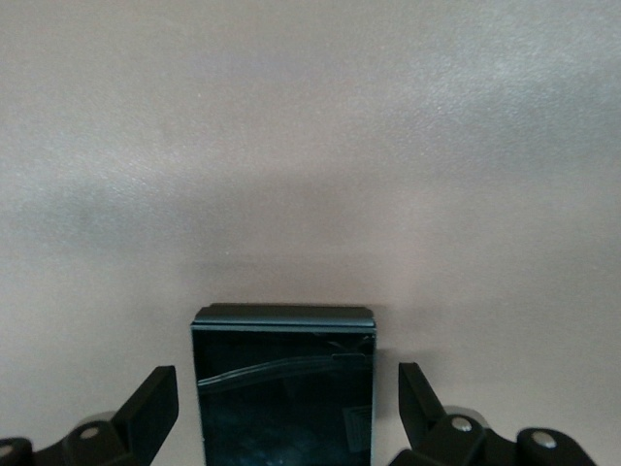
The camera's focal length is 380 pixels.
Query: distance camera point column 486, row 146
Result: About 13.6 centimeters
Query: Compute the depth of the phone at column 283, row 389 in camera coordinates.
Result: About 14.4 centimeters
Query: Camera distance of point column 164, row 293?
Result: About 15.6 centimeters
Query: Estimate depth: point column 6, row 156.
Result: About 14.8 centimeters
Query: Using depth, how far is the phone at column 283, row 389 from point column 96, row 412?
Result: About 9.4 centimeters
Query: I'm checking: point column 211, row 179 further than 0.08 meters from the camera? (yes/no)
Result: Yes
